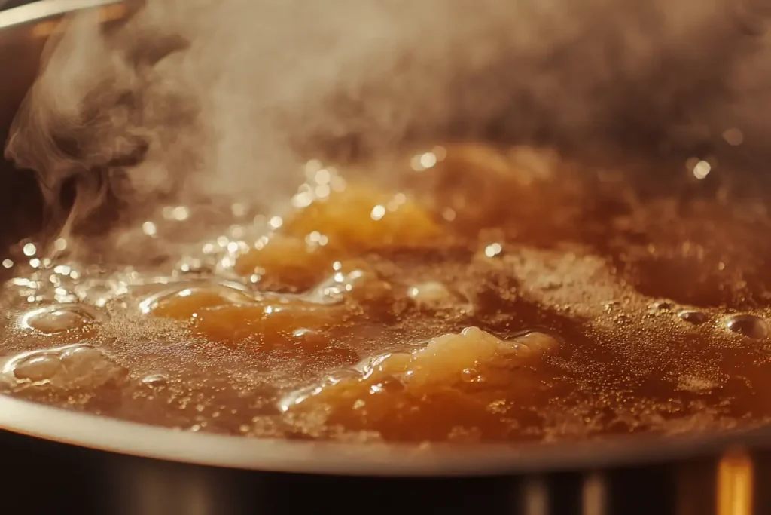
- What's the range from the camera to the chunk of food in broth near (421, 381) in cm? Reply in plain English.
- In camera coordinates, the chunk of food in broth near (421, 381) has a depth of 33.1 centimeters.
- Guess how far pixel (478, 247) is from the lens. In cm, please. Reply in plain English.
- In camera coordinates, pixel (478, 247) has a depth of 43.6 centimeters.
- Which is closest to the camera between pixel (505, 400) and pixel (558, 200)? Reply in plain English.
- In the depth comparison of pixel (505, 400) and pixel (558, 200), the closer one is pixel (505, 400).
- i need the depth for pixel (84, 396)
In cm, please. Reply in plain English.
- In camera coordinates, pixel (84, 396) has a depth of 32.0 centimeters.
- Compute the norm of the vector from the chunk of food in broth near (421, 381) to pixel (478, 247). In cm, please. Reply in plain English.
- The real-world distance between the chunk of food in broth near (421, 381) and pixel (478, 247) is approximately 11.3 centimeters.
